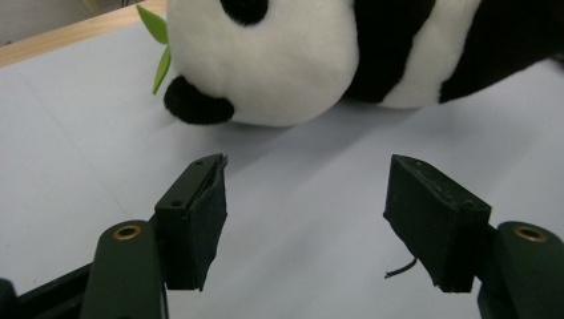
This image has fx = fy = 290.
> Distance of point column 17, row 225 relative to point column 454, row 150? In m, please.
0.282 m
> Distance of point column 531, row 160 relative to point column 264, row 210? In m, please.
0.197 m
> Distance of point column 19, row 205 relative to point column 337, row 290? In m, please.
0.191 m
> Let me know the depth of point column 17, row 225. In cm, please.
16.3 cm
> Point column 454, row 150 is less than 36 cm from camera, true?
yes
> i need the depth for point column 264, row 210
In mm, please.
178 mm
